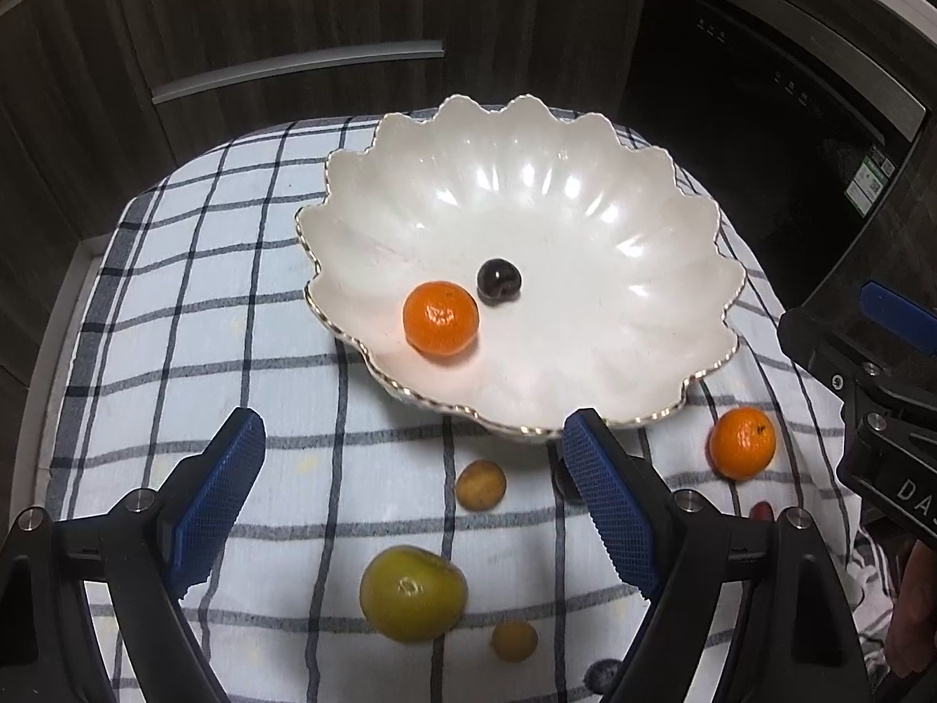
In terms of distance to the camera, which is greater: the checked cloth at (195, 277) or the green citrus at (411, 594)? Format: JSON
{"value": "checked cloth"}

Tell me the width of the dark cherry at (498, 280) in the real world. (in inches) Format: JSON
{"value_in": 1.1}

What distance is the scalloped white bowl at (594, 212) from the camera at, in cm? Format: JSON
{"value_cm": 31.9}

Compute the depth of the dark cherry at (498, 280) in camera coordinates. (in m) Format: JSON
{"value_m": 0.266}

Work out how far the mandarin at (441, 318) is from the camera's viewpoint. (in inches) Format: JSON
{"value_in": 9.1}

